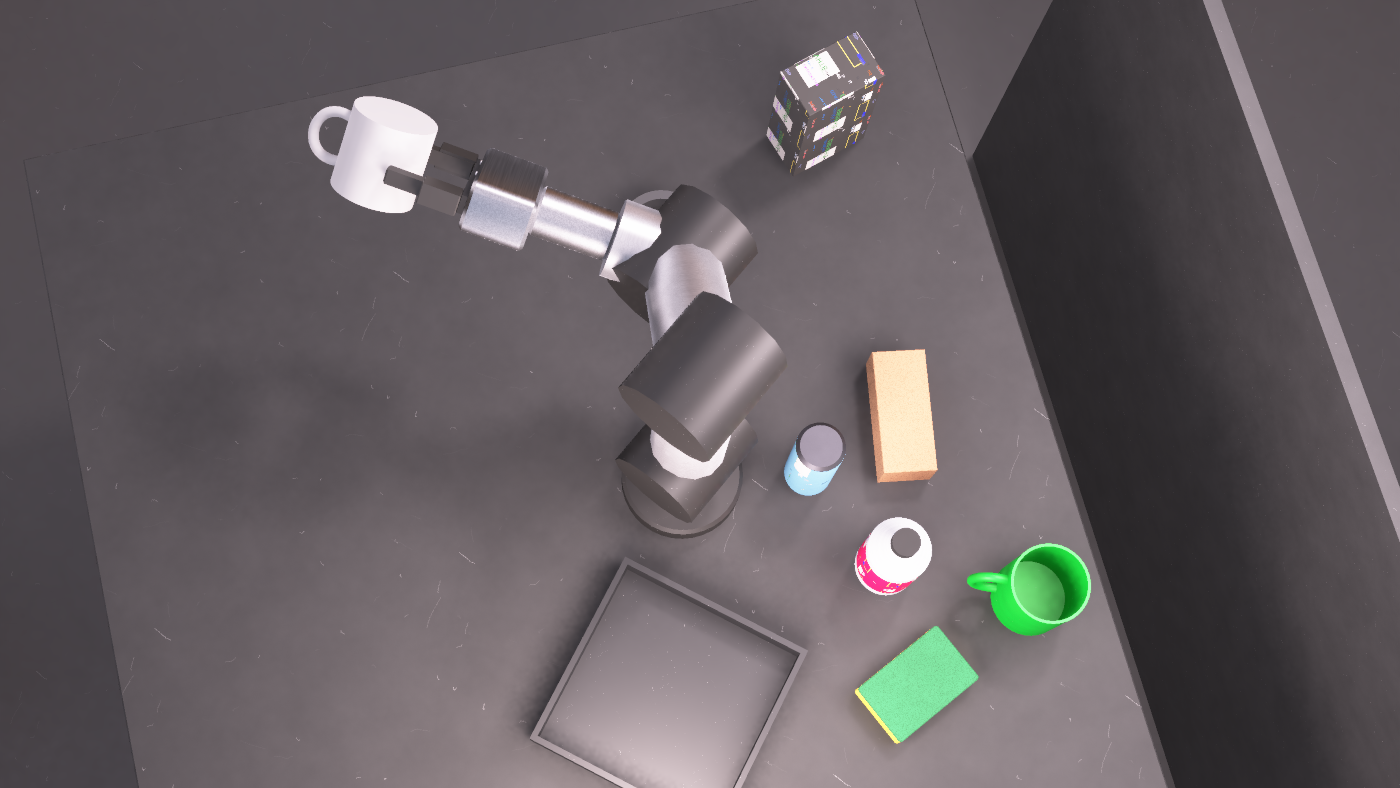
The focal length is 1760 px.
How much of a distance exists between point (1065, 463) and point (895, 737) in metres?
1.006

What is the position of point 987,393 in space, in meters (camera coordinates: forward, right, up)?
(2.009, 0.327, 0.001)

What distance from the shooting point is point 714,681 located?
1.908 metres

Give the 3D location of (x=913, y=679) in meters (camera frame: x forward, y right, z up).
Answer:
(1.892, 0.229, -0.306)

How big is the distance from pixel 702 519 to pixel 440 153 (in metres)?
0.498

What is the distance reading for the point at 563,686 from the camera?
1.865m

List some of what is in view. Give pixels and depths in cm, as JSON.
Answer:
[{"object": "sponge", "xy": [916, 684], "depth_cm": 189.1}]

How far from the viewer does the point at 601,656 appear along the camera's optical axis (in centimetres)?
190.8

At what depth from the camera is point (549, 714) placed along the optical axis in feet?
6.123

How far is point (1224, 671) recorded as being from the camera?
7.710 feet

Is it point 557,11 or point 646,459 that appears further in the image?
point 557,11

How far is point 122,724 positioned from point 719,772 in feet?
3.729

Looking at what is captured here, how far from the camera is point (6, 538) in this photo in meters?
2.667

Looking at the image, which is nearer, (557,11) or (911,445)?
(911,445)

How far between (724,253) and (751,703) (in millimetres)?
525

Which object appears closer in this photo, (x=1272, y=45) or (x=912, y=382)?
(x=912, y=382)

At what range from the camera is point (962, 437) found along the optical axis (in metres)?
1.994

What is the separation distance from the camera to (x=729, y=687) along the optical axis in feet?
6.255
